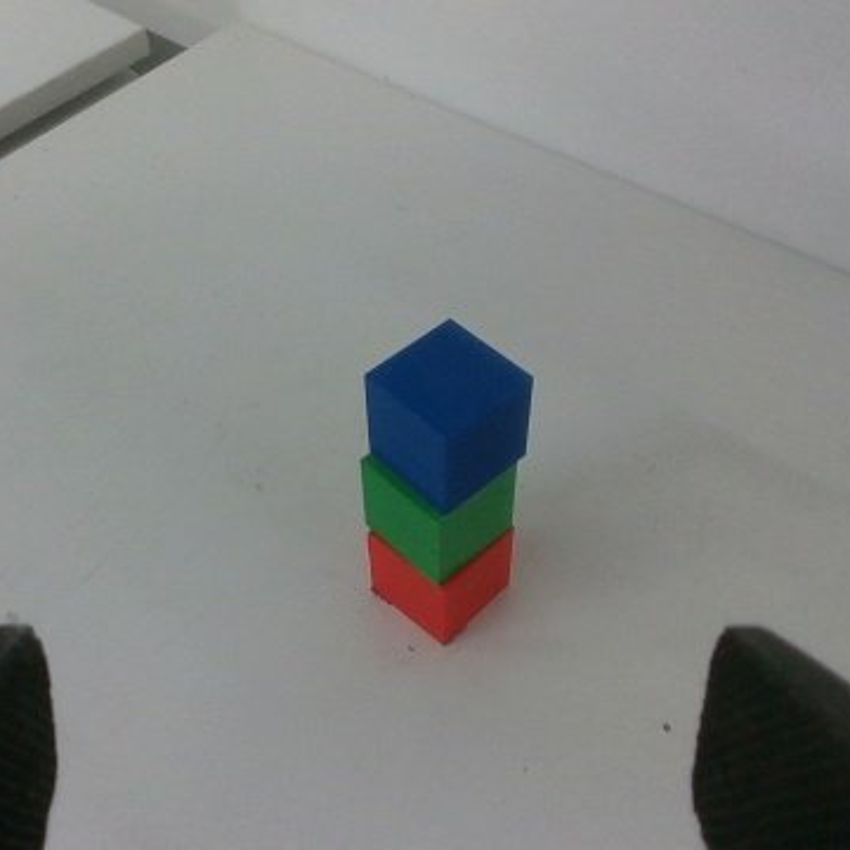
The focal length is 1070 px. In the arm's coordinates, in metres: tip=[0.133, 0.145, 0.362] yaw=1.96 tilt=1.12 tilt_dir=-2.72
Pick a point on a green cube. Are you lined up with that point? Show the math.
Green cube: pixel (440, 539)
Going straight down, the gripper lands: below the image
Gap right in the image ≈ 0.031 m
Gap up in the image ≈ 0.226 m
Image right, in the arm's axes = (cos(yaw), sin(yaw)) = (cos(1.96), sin(1.96)) = (-0.379, 0.925)
Image up, in the arm's axes = (-sin(yaw), cos(yaw)) = (-0.925, -0.379)
Move = gap right × image right + gap up × image up = 0.031 × (-0.379, 0.925) + 0.226 × (-0.925, -0.379) = (-0.221, -0.057) m
Goal = tip + move = (0.133, 0.145) + (-0.221, -0.057) = (-0.088, 0.088) m
Distance to move = √((-0.221)² + (-0.057)²) = 0.228 m
Lined up (within 0.02 m)? 0.228 ≥ 0.02, so no
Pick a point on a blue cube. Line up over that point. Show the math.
Blue cube: pixel (449, 393)
Going straight down, the gripper lands: below the image
Gap right in the image ≈ 0.035 m
Gap up in the image ≈ 0.251 m
Image right, in the arm's axes = (cos(yaw), sin(yaw)) = (cos(1.96), sin(1.96)) = (-0.379, 0.925)
Image up, in the arm's axes = (-sin(yaw), cos(yaw)) = (-0.925, -0.379)
Move = gap right × image right + gap up × image up = 0.035 × (-0.379, 0.925) + 0.251 × (-0.925, -0.379) = (-0.245, -0.063) m
Goal = tip + move = (0.133, 0.145) + (-0.245, -0.063) = (-0.112, 0.082) m
Distance to move = √((-0.245)² + (-0.063)²) = 0.253 m
Lined up before the move (within 0.02 m)? 0.253 ≥ 0.02, so no
